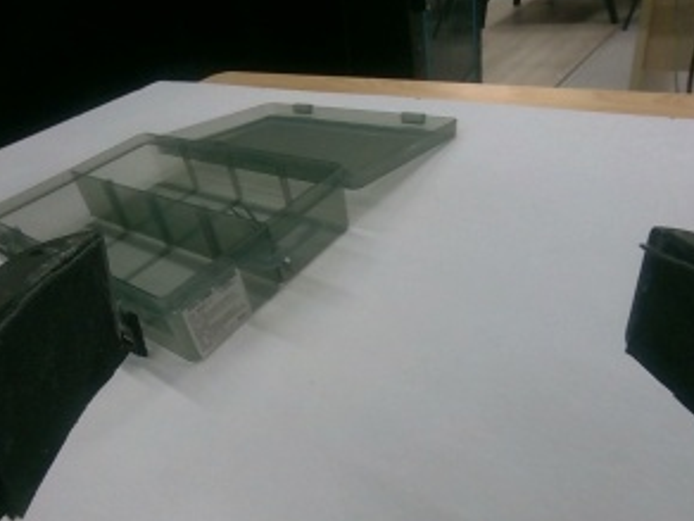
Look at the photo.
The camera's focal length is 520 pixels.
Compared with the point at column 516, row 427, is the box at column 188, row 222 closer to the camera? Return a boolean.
false
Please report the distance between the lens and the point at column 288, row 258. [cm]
About 27 cm from the camera.
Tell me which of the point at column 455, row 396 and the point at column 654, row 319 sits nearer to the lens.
The point at column 654, row 319 is nearer the lens.
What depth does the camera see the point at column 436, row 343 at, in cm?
Depth: 23 cm.
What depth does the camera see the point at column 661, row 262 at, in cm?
Estimated at 8 cm.
